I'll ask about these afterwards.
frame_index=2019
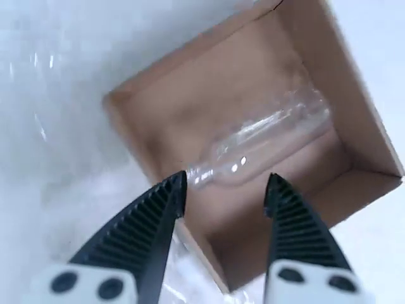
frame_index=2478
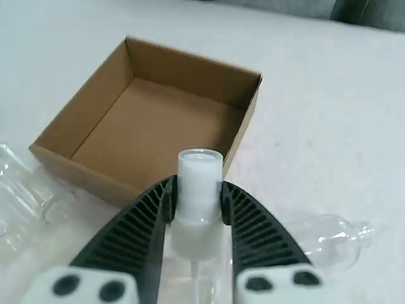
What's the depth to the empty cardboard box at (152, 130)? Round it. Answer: Its depth is about 33 centimetres.
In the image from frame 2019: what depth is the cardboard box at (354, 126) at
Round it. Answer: Approximately 24 centimetres.
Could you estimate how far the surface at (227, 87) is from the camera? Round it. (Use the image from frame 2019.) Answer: It's 25 centimetres away.
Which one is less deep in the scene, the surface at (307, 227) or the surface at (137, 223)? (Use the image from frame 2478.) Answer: Going with the surface at (137, 223).
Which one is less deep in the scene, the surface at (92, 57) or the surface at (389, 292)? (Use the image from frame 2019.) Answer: The surface at (92, 57) is nearer the lens.
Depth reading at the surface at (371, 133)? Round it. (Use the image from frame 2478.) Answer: That's 33 centimetres.
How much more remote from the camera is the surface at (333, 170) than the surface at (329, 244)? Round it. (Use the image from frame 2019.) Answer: Estimated 17 centimetres.
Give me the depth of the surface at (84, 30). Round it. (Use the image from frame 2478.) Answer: Roughly 46 centimetres from the viewpoint.
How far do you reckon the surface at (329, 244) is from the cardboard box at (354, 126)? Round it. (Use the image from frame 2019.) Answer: It's about 17 centimetres.
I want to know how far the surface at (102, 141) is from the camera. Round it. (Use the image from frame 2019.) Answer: Roughly 23 centimetres.
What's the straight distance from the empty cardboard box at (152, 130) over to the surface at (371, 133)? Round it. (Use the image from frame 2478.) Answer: It's about 25 centimetres.
